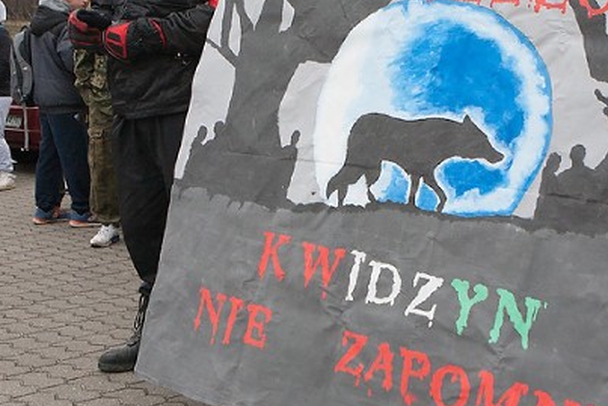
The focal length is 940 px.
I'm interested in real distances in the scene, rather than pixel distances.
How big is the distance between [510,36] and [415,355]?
3.27 feet

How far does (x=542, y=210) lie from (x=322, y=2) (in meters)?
1.12

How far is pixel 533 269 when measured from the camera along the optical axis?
2633 millimetres

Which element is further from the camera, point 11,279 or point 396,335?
point 11,279

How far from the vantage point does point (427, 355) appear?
278 centimetres

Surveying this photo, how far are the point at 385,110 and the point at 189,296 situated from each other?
989 mm

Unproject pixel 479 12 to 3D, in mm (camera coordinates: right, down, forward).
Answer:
(545, -592, 2869)

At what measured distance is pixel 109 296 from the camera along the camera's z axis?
5.46 meters

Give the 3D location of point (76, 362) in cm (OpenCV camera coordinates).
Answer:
(-101, 71, 433)

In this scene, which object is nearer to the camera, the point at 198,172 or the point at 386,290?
the point at 386,290

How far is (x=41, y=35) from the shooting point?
7.13 meters

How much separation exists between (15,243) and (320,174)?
4.31 m

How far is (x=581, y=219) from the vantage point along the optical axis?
257 centimetres

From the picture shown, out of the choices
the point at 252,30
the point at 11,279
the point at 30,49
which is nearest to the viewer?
the point at 252,30

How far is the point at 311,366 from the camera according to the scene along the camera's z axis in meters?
3.03

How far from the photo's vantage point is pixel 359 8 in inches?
124

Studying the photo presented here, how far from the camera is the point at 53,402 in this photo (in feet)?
12.6

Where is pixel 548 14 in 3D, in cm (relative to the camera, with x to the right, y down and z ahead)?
(72, -56, 271)

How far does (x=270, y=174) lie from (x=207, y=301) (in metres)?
0.50

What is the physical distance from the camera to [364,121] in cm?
308

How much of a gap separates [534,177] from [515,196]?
0.08 m

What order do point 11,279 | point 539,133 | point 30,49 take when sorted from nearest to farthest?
point 539,133, point 11,279, point 30,49

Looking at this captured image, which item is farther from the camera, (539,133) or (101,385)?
(101,385)
